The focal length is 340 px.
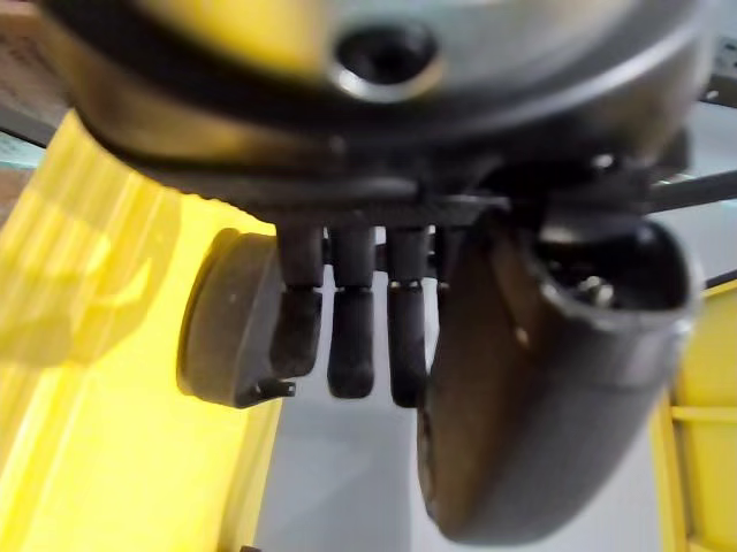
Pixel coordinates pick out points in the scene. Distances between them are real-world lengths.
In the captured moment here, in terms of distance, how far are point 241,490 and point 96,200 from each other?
354 mm

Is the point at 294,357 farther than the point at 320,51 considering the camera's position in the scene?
Yes

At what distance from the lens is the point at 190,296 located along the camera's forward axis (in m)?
0.223

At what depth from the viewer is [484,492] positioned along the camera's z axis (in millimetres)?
64

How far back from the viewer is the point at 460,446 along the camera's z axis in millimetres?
67

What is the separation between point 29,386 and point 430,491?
0.510 feet

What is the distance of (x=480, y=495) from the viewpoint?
0.214 ft

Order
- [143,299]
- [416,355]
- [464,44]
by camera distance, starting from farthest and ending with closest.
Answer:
[143,299]
[416,355]
[464,44]

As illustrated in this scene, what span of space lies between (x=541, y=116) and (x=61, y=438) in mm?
201

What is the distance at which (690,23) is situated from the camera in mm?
36

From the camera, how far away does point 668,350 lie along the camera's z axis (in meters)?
0.042

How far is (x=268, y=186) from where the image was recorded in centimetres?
5.0

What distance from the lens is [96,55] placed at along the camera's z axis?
0.134 ft

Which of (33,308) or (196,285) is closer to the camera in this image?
(33,308)

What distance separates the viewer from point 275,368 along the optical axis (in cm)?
12.9

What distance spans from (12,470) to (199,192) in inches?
5.99

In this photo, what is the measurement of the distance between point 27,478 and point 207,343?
0.103m

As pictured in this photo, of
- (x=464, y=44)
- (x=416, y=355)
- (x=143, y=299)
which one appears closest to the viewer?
(x=464, y=44)

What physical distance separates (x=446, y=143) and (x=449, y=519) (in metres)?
0.075

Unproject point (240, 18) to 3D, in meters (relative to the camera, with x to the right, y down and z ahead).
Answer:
(-0.017, -0.032, 0.040)

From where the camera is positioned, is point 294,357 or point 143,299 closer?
point 294,357

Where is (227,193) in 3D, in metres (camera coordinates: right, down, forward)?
(-0.024, -0.016, 0.054)

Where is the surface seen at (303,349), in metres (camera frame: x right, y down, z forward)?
(-0.030, 0.020, 0.130)
